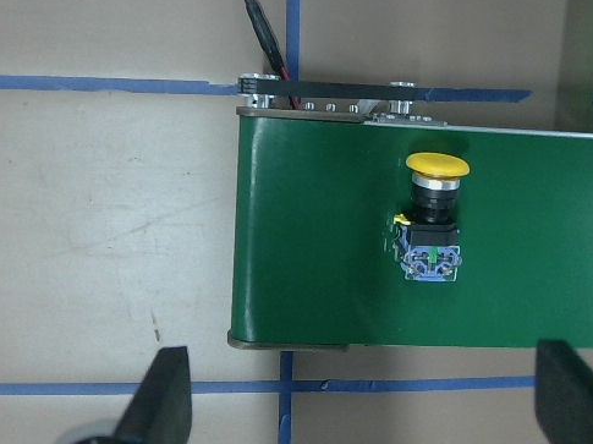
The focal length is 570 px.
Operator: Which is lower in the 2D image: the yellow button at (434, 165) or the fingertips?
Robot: the fingertips
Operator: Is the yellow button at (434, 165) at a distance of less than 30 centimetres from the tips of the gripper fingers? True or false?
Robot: true
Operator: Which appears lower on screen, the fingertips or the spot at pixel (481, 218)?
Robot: the fingertips
